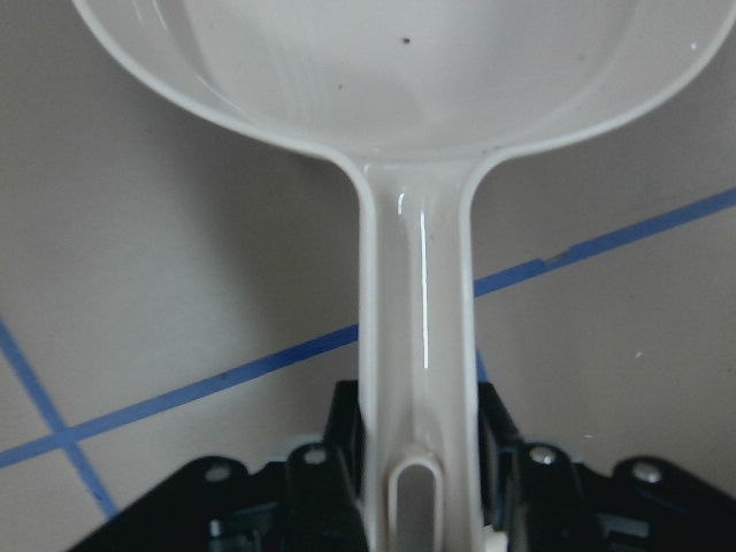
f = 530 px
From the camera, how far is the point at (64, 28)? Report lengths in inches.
Approx. 9.7 inches
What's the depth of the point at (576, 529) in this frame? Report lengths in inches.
Approx. 3.4 inches
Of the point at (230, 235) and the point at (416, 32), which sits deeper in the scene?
The point at (230, 235)
